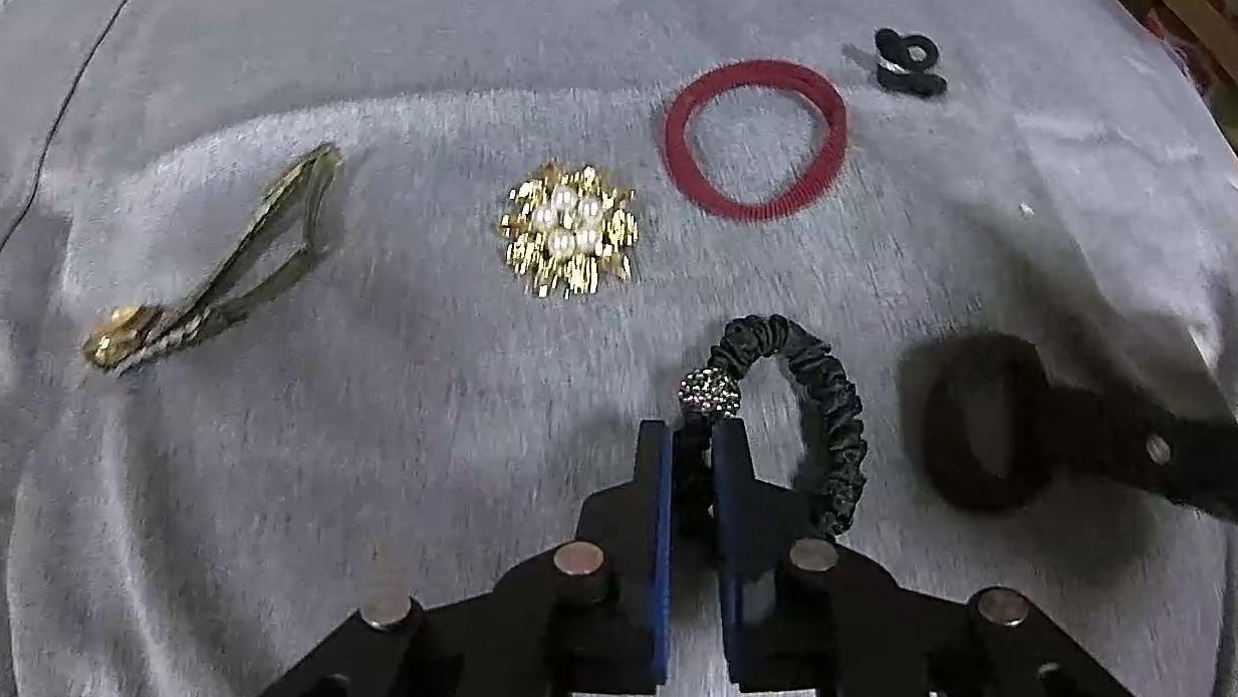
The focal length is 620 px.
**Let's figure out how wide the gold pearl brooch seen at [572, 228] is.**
37 mm

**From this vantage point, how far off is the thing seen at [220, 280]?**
137 mm

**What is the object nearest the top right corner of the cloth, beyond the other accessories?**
A small black looped item with a shiny band

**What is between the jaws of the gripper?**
A dark scrunched hair tie

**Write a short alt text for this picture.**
A robotic gripper reaches over a grey cloth with assorted hair accessories and ornaments spread across it.

